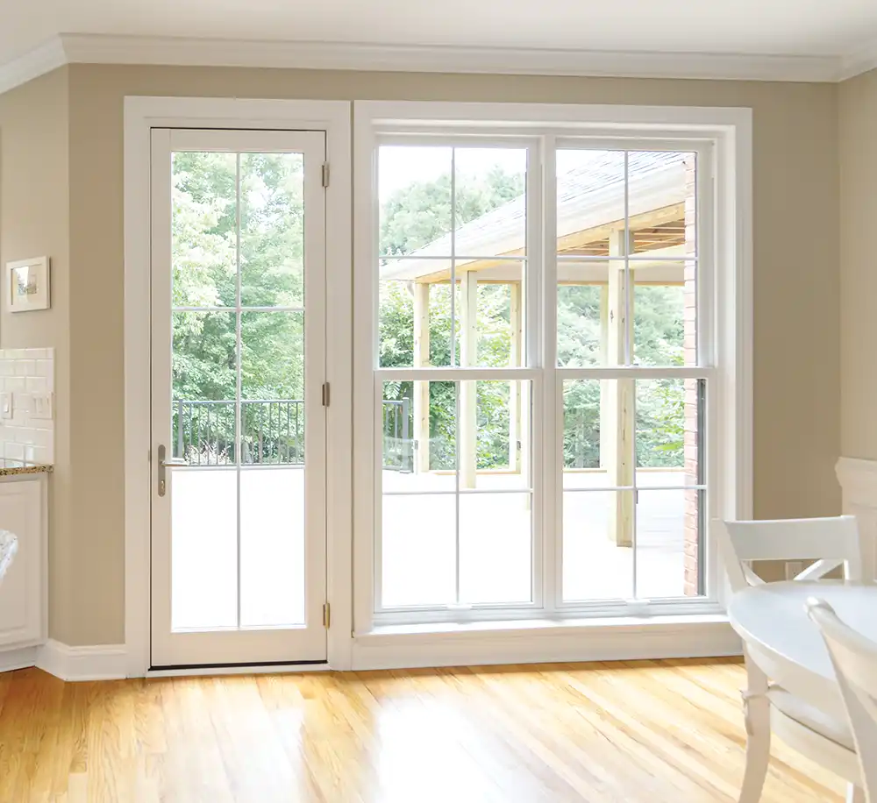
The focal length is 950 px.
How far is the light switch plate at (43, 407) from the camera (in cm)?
404.3
